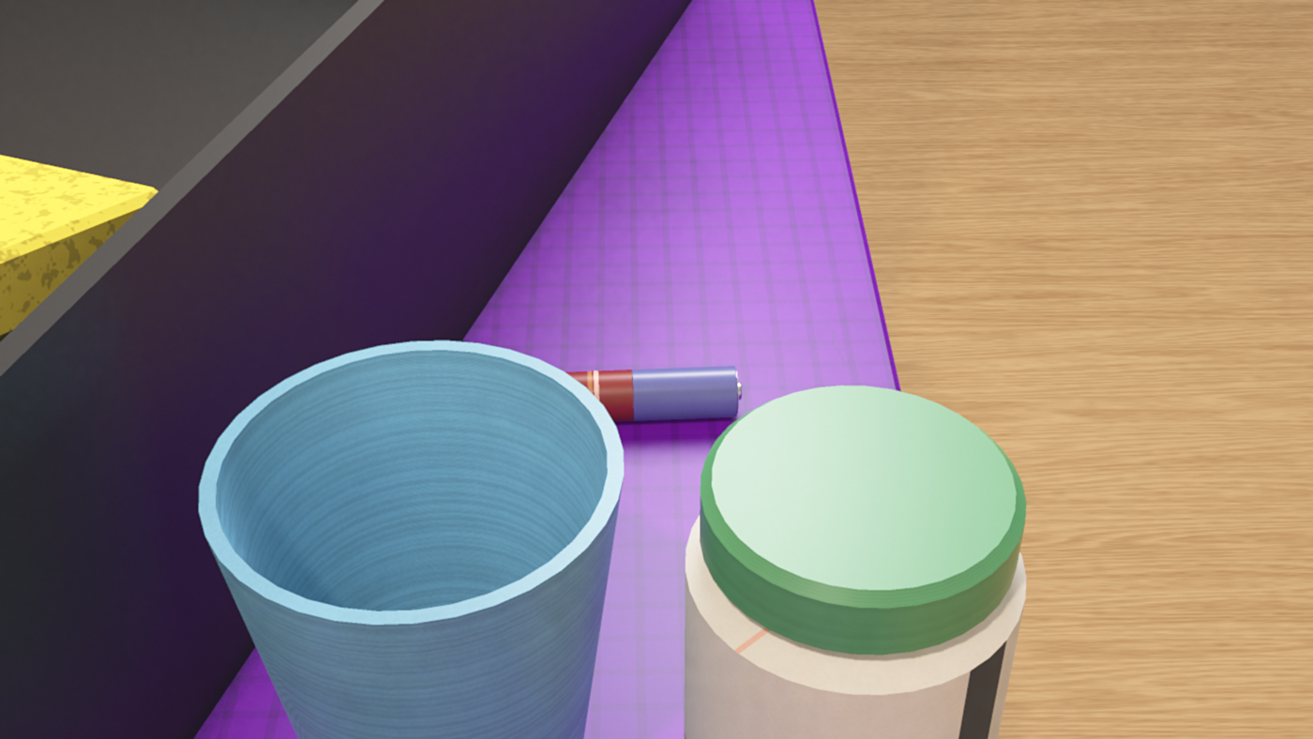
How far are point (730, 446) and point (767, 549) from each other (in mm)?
26

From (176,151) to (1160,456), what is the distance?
1360 mm

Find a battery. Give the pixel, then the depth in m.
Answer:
(665, 392), 0.437 m

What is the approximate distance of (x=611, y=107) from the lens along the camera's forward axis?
0.576m

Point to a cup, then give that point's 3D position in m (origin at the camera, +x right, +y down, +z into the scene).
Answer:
[419,528], at (-0.051, 0.035, 0.346)

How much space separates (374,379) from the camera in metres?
0.325

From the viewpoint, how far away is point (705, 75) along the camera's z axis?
0.606 metres

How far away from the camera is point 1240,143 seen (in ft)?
7.292

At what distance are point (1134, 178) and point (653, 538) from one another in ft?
6.172

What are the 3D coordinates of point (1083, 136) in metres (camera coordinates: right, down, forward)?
(0.601, -0.328, 2.239)

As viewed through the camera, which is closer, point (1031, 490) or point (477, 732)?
point (477, 732)

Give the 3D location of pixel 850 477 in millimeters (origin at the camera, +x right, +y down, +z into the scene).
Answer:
(33, 19, 273)

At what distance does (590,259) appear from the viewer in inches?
20.03

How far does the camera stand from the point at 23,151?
1.830 ft

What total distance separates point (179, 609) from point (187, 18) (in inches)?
14.35

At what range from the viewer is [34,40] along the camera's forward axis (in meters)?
0.625

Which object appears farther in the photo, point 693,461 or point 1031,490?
point 1031,490

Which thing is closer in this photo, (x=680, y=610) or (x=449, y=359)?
(x=449, y=359)

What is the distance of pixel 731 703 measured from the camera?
0.278 m
